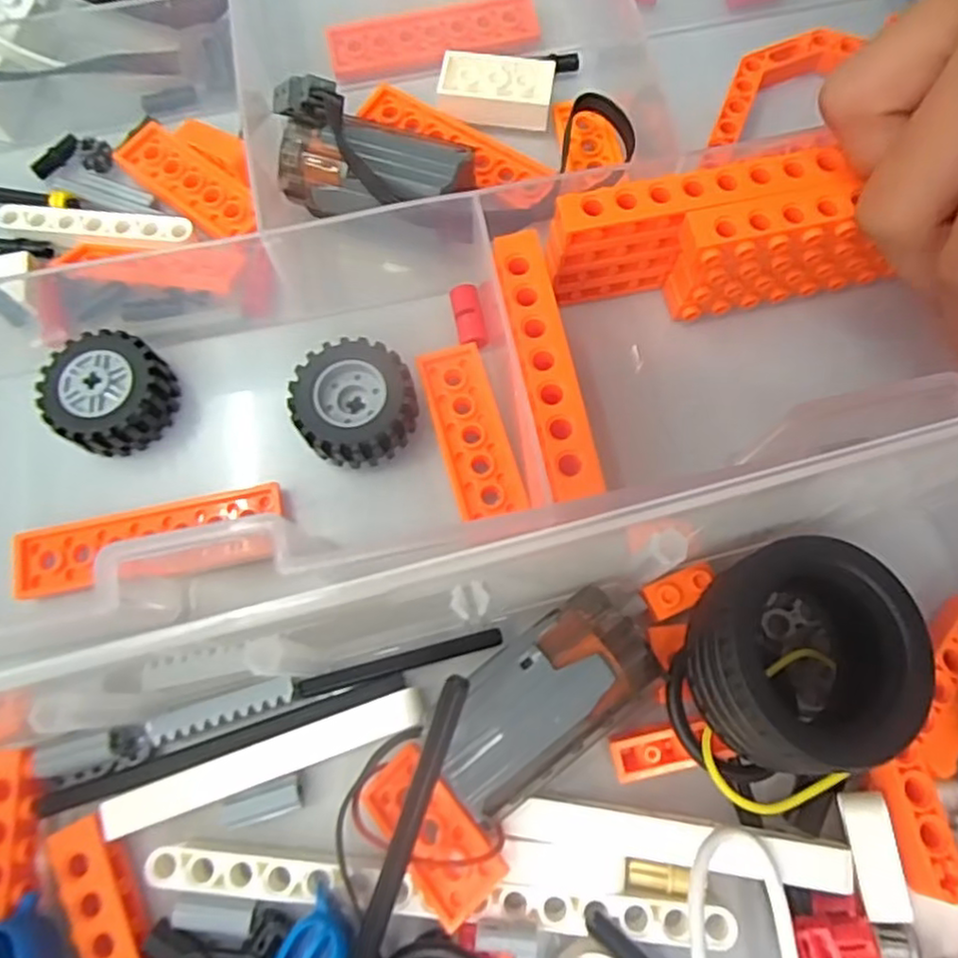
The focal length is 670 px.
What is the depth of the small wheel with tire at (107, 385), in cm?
16.8
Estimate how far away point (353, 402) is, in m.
0.16
